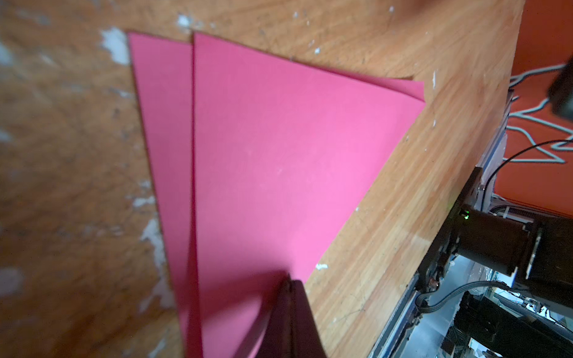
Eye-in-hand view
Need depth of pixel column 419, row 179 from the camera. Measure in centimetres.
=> 18cm
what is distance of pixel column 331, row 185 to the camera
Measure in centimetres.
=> 10cm
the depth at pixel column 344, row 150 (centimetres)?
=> 10cm
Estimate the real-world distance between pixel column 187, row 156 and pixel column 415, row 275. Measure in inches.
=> 11in
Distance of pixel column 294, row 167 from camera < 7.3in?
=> yes
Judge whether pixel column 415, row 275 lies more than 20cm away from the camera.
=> yes
